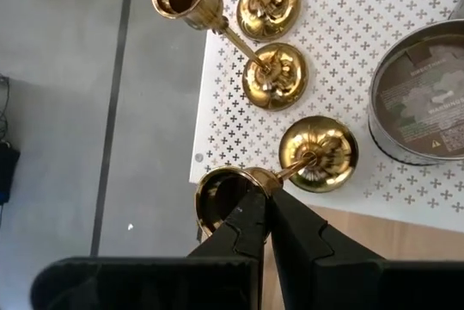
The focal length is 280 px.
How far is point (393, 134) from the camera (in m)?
0.166
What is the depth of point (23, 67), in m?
2.246
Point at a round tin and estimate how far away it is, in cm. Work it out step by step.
Pixel: (443, 90)
Edges: (441, 22), (441, 161)
Span in the image = 161 - 22 = 139 px
Physical span ~ 7.7 cm
Depth = focal length * physical span / span in the image = 280 * 7.7 / 139 = 15.5 cm
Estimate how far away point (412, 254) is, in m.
0.351
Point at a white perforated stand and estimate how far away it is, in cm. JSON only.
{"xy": [362, 186], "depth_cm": 23.8}
